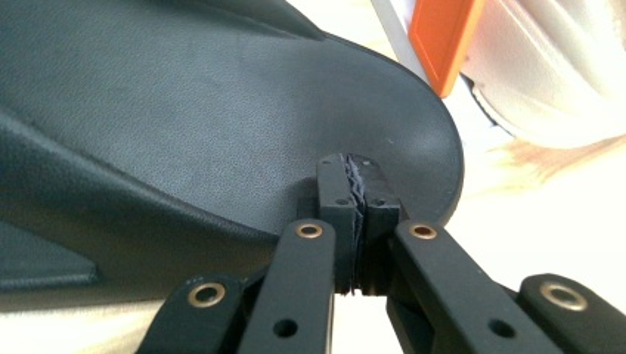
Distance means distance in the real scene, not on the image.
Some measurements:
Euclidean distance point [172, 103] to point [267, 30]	5.4 cm.
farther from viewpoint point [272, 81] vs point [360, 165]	Point [272, 81].
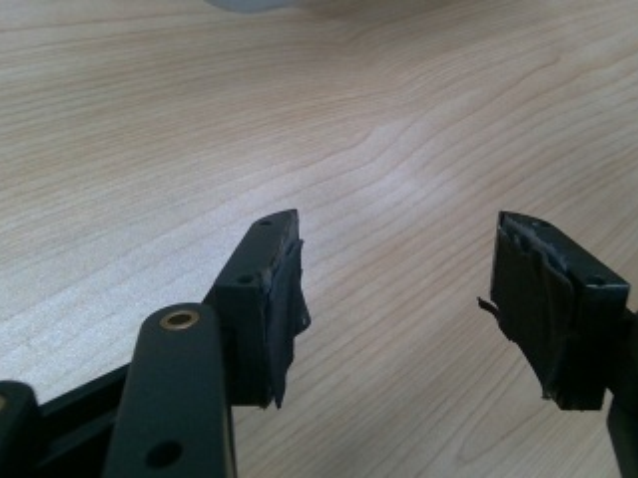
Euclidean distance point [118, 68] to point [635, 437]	19.2 cm.
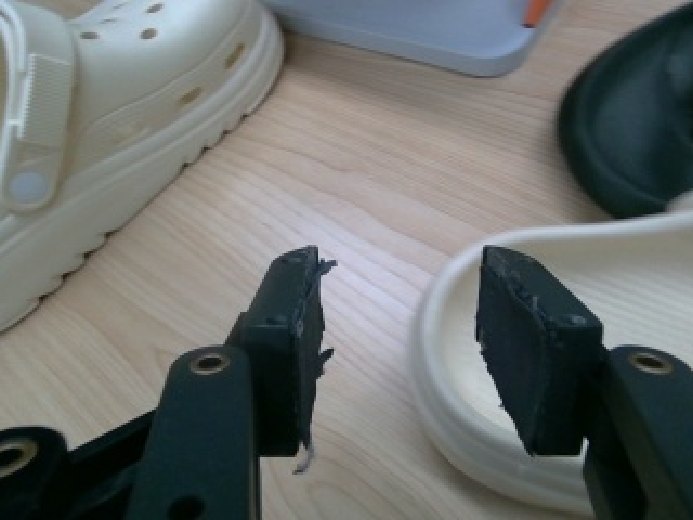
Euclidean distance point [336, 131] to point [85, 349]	17.1 cm.
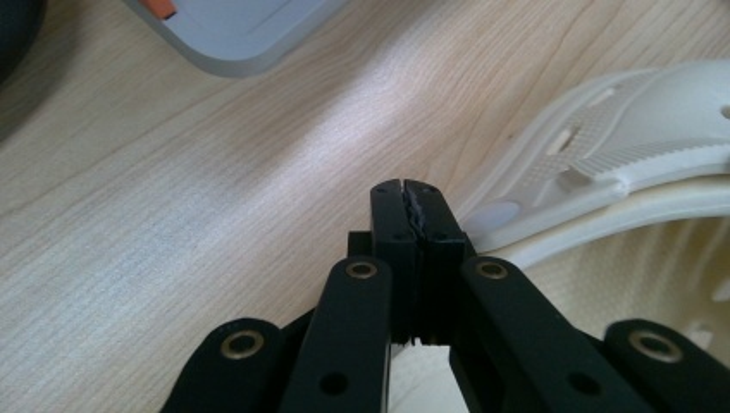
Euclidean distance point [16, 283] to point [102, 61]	8.0 cm.
